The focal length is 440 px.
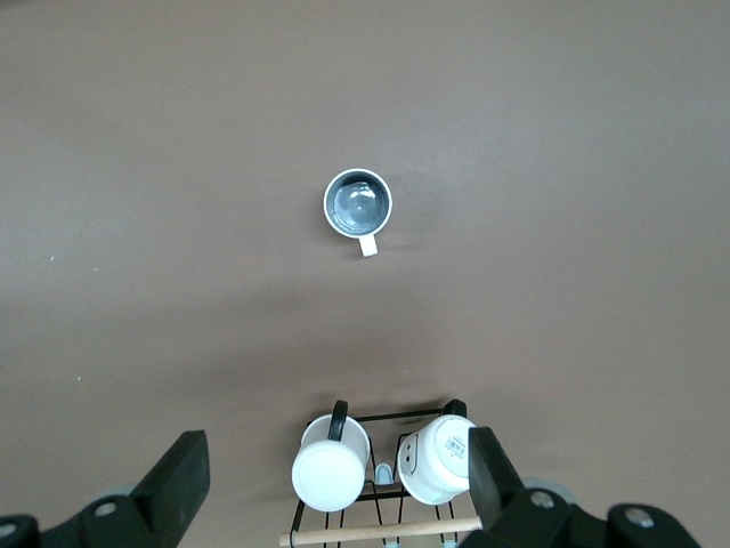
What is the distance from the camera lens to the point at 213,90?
1.995 ft

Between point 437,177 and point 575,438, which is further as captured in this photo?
point 575,438

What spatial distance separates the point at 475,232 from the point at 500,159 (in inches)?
4.19

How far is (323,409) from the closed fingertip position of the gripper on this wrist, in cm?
52.6

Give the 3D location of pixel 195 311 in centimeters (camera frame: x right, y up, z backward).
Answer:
(-25.5, -5.2, -65.1)

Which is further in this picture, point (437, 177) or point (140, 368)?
point (140, 368)

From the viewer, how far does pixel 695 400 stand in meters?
0.652

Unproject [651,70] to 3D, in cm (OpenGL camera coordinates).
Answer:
(38.5, 27.8, -59.2)

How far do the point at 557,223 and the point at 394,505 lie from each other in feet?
1.543

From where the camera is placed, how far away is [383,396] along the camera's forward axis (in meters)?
0.663

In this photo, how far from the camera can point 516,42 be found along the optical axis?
0.591 metres

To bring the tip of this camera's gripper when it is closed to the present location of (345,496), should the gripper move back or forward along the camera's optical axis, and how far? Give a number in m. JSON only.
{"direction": "forward", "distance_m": 0.356}

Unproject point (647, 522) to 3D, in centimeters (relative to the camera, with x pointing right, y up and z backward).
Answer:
(5.9, -5.2, -9.2)

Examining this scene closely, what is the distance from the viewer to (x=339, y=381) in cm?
66.1

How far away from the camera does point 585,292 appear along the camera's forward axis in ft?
2.082

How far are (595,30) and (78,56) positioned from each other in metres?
0.708

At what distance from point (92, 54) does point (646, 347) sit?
0.891m

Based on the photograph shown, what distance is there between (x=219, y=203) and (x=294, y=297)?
0.171m

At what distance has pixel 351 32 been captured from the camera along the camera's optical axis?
1.949 ft

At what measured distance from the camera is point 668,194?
614 mm

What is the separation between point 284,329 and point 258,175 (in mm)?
225

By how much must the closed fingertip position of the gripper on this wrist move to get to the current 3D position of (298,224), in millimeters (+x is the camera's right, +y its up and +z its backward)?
(-89, 133, -468)

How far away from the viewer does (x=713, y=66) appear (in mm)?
590

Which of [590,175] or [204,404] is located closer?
[590,175]

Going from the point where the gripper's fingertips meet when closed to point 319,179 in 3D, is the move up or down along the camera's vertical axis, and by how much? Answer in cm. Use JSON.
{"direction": "up", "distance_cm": 19.5}
